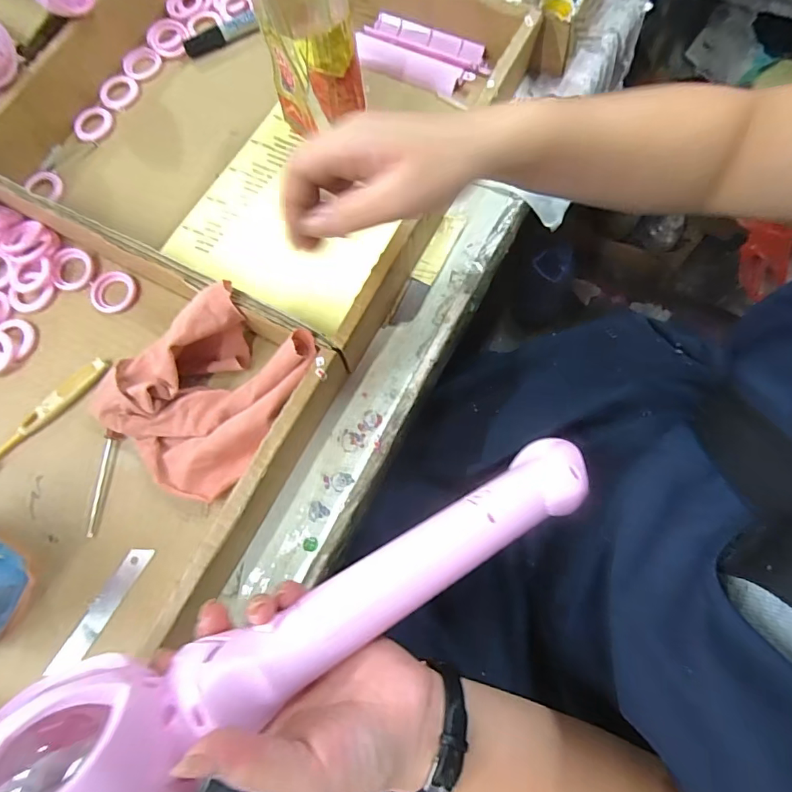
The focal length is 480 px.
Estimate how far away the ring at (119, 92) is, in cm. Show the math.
Edge pixels: (99, 92), (139, 92)
Physical size ≈ 3.9 cm
Apparent size = 139 - 99 = 40 px
Distance = focal length * physical size / apparent size = 480 * 3.9 / 40 = 46.8 cm
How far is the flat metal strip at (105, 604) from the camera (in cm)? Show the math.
Edge pixels: (144, 549), (62, 668)
Physical size ≈ 10.2 cm
Apparent size = sqrt((144 - 62)^2 + (668 - 549)^2) = 145 px
Distance = focal length * physical size / apparent size = 480 * 10.2 / 145 = 33.8 cm
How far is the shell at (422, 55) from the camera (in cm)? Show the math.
Edge pixels: (358, 31), (486, 75)
Physical size ≈ 12.9 cm
Apparent size = sqrt((486 - 358)^2 + (75 - 31)^2) = 135 px
Distance = focal length * physical size / apparent size = 480 * 12.9 / 135 = 45.9 cm
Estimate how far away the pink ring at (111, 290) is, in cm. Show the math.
Edge pixels: (89, 292), (139, 292)
Physical size ≈ 4.2 cm
Apparent size = 139 - 89 = 50 px
Distance = focal length * physical size / apparent size = 480 * 4.2 / 50 = 40.3 cm
